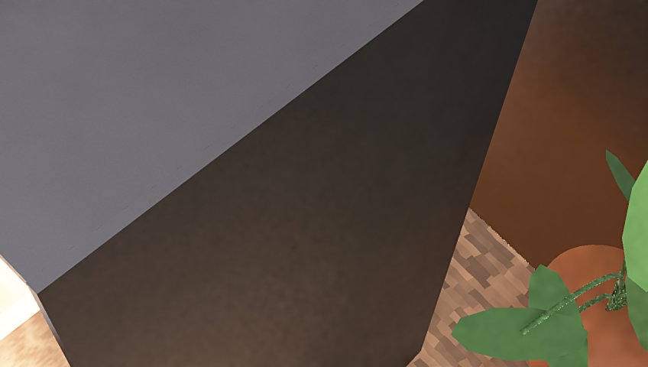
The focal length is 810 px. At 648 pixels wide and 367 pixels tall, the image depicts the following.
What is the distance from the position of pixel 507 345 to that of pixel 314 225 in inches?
8.50

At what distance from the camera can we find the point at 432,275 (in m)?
0.67

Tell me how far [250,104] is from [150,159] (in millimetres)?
43

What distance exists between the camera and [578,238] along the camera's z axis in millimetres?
1079

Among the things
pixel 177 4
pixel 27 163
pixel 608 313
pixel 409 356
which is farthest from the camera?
pixel 409 356

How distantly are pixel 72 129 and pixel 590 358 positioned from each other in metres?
0.56

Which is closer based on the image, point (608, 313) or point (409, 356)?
point (608, 313)

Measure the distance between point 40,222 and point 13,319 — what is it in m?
0.04

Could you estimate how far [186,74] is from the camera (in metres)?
0.31

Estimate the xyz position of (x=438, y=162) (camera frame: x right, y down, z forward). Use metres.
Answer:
(0.070, -0.013, 0.494)

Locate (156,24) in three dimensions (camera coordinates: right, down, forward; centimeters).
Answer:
(-6.8, -6.5, 32.6)

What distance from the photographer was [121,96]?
303mm

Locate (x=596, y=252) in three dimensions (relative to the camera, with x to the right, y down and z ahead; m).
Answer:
(0.263, 0.067, 0.778)

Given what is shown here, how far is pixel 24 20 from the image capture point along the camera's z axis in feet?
1.06

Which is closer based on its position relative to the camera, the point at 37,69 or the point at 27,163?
the point at 27,163

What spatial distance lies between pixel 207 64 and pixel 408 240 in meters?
0.27

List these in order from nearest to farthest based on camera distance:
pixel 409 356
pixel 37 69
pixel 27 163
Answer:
pixel 27 163 < pixel 37 69 < pixel 409 356

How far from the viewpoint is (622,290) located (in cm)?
71.0

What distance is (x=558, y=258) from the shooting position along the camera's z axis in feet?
2.53

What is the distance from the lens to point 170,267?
1.016ft

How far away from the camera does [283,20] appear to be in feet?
1.08

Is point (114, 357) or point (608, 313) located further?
point (608, 313)

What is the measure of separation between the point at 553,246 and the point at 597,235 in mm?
97
